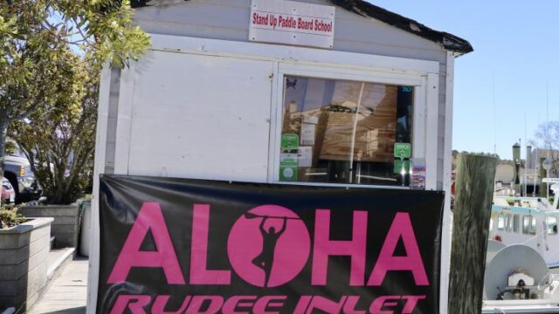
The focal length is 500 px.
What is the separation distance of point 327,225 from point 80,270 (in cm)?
518

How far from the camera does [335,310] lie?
417cm

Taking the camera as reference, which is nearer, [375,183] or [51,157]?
[375,183]

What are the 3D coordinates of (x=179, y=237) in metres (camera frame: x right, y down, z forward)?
(-0.79, 0.63, 3.94)

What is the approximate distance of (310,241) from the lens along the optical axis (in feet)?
13.5

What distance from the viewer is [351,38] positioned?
435cm

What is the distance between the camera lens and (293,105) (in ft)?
14.1

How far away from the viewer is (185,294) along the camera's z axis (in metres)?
3.93

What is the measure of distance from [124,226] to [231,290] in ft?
3.21

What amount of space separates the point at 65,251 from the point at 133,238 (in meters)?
5.23

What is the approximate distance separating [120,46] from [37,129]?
7.33 metres

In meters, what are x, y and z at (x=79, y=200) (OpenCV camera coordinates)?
(-4.07, 0.88, 10.20)

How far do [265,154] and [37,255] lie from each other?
3184 mm

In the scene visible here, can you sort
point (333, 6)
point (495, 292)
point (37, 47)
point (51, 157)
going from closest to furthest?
point (37, 47), point (333, 6), point (495, 292), point (51, 157)

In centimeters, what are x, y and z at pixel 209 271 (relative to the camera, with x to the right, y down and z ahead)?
(-56, 91, 397)

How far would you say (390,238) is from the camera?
4285mm

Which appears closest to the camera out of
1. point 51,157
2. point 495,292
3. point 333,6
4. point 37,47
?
point 37,47

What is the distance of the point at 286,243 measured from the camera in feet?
13.5

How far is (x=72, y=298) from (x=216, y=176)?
321cm

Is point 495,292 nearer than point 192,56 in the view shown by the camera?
No

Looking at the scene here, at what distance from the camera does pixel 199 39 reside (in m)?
4.08

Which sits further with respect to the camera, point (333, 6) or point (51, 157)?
point (51, 157)

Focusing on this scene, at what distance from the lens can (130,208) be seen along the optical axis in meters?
3.89
